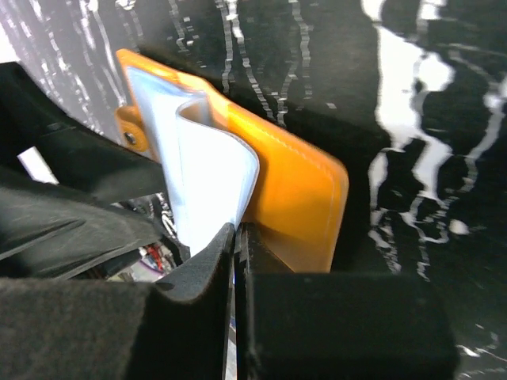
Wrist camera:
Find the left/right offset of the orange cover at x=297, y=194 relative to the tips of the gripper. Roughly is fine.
right by 1 inch

